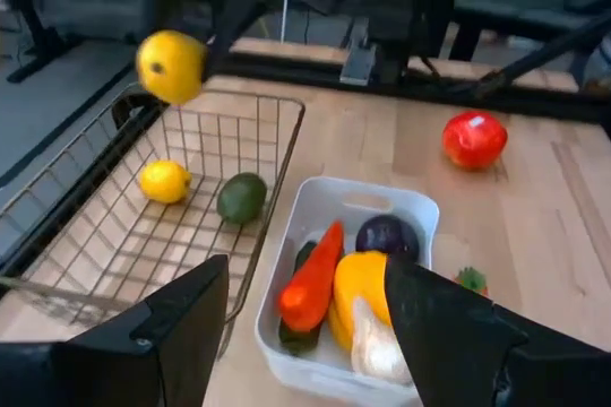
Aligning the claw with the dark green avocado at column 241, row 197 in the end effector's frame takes 2 in to the left and 3 in down.
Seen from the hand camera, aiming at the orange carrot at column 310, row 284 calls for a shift down.
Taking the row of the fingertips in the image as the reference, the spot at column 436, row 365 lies below it.
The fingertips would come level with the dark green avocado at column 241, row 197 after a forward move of 12 in.
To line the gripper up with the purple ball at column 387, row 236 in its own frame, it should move 4 in to the right and 4 in down.
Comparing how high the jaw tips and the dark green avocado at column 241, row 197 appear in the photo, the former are lower.
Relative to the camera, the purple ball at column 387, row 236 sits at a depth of 14 in.
